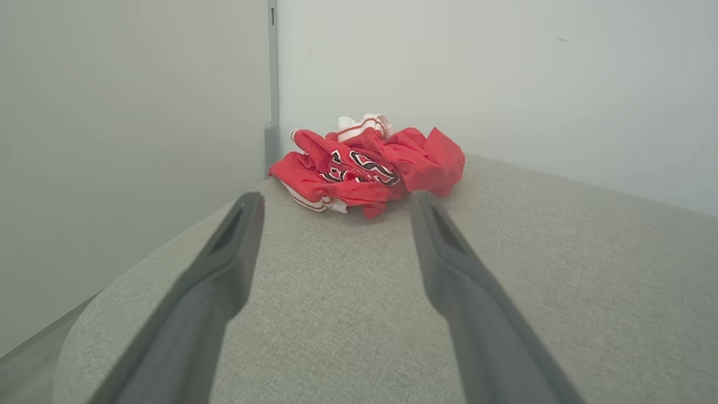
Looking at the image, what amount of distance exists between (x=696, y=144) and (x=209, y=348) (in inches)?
29.93

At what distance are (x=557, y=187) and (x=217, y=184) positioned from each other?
697 millimetres

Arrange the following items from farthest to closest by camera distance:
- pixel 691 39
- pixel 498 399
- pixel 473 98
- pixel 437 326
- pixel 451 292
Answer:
1. pixel 473 98
2. pixel 691 39
3. pixel 437 326
4. pixel 451 292
5. pixel 498 399

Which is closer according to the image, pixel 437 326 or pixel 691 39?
pixel 437 326

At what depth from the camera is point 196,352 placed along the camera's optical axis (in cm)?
6.7

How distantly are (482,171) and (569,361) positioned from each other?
0.922 ft

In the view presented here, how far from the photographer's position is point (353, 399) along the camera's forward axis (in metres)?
0.234

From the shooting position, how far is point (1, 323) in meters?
0.524

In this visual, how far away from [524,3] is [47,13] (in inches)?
28.07

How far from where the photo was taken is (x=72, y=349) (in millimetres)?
284

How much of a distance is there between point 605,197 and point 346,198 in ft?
1.057

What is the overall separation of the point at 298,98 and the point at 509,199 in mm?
646

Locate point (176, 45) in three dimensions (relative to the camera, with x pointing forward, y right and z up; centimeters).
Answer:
(63.3, -33.0, 28.1)

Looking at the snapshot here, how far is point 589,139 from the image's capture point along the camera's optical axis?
0.644m

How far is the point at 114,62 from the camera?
549 millimetres

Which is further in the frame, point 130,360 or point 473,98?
point 473,98

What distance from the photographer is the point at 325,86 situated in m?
0.863

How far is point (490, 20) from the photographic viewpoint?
0.637 metres

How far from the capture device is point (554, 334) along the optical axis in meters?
0.267

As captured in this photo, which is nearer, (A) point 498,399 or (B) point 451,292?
(A) point 498,399

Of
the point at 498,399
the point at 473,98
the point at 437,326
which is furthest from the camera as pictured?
the point at 473,98

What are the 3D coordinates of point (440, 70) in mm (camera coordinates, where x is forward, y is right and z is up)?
(718, 159, 260)

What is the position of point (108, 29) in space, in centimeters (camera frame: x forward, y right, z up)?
(52.2, -38.1, 26.0)
